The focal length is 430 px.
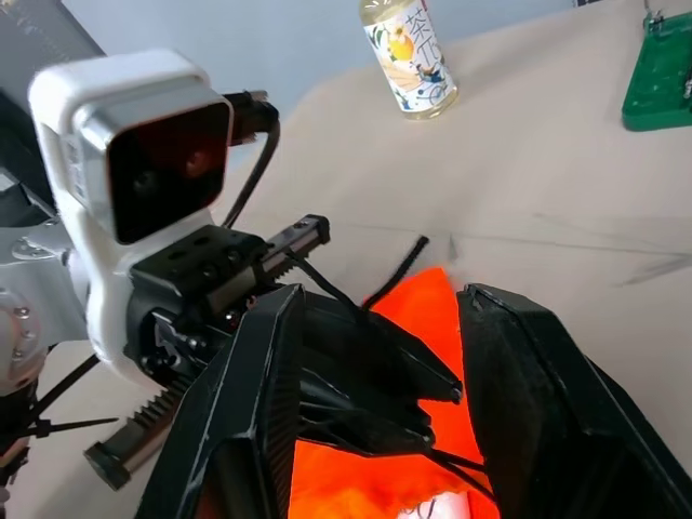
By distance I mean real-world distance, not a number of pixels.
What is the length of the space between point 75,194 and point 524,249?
0.26 m

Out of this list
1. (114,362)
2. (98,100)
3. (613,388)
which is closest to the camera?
(613,388)

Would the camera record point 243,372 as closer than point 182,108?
Yes

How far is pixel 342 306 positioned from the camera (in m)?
0.14

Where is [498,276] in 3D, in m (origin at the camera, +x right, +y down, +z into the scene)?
(0.104, 0.011, 0.277)

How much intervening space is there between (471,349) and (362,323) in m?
0.04

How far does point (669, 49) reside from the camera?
1.057 ft

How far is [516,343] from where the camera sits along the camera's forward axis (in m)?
0.07

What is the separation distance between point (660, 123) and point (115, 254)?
13.88 inches

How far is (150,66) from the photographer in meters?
0.12

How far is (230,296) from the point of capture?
5.72 inches

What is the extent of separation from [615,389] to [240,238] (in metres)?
0.12

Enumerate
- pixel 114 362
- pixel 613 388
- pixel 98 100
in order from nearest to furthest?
pixel 613 388
pixel 98 100
pixel 114 362

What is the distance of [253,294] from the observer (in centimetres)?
15.4

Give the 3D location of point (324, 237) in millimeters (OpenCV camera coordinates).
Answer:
(-6, -9, 180)

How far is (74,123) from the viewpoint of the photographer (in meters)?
0.11

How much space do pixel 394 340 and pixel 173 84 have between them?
9.8 centimetres

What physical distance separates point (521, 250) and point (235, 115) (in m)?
0.21

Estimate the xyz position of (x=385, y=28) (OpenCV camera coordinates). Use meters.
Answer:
(0.046, -0.231, 0.423)

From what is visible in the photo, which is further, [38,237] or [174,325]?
[38,237]

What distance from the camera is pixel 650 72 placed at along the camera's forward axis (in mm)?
320

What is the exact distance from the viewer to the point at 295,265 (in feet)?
0.55

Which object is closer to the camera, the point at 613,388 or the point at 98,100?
the point at 613,388
